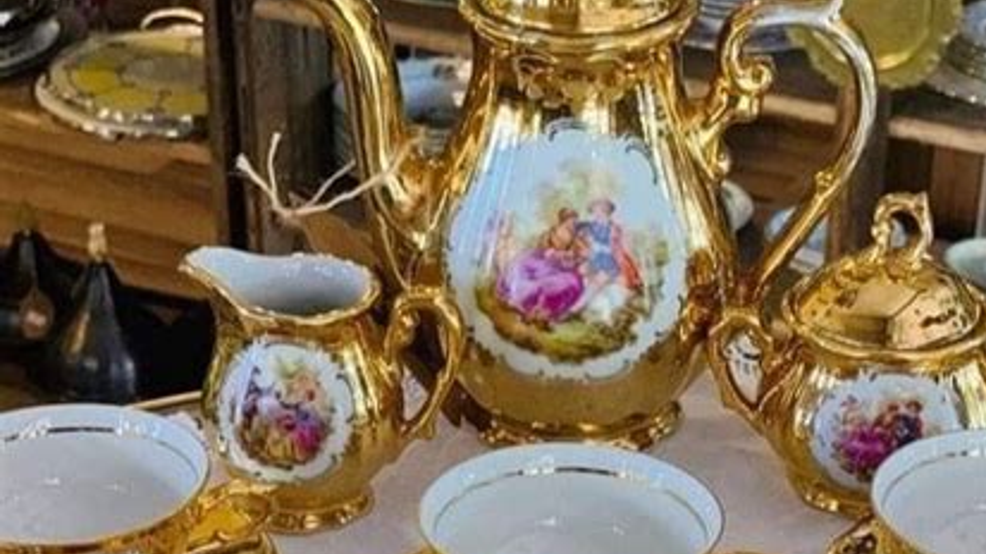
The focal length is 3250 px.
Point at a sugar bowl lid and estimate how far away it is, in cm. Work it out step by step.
Location: (891, 294)
Edge pixels: (786, 304), (977, 290)
Span in pixels = √((977 - 786)² + (304 - 290)²) = 192 px
Physical span ≈ 7.1 cm
Distance from the camera = focal length · physical span / span in pixels = 3250 · 7.1 / 192 = 120.2 cm
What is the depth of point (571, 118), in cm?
117.8
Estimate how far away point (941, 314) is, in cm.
119.9
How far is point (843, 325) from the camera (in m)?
1.199
